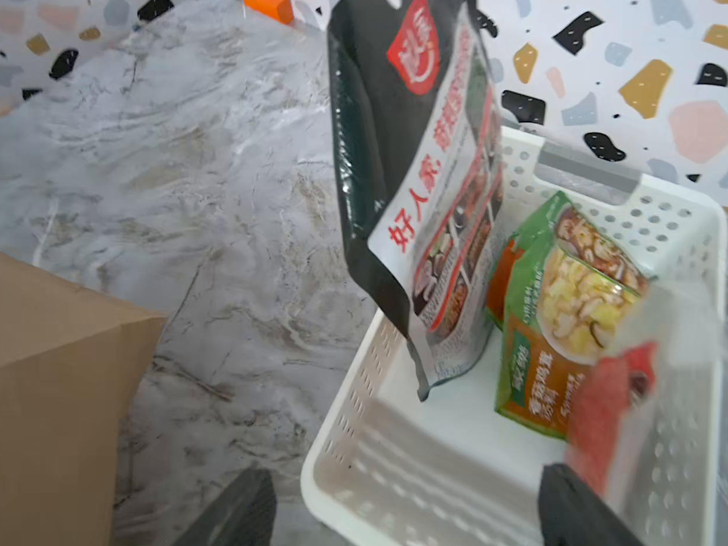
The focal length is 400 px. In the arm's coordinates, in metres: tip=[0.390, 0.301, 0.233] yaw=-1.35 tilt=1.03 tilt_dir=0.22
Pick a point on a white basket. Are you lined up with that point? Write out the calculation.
White basket: at (422, 476)
Where the gripper would land if lowered vertically: (407, 514)
Error right in the image ≈ 0.010 m
Error up in the image ≈ 0.022 m
Image right, in the arm's axes = (cos(yaw), sin(yaw)) = (cos(-1.35), sin(-1.35)) = (0.219, -0.976)
Image up, in the arm's axes = (-sin(yaw), cos(yaw)) = (0.976, 0.219)
Move = error right · image right + error up · image up = 0.010 · (0.219, -0.976) + 0.022 · (0.976, 0.219) = (0.024, -0.005) m
Goal = tip + move = (0.390, 0.301) + (0.024, -0.005) = (0.414, 0.296) m
Distance to move = √(0.024² + (-0.005)²) = 0.025 m
Lined up (within 0.02 m)? 0.025 ≥ 0.02, so no
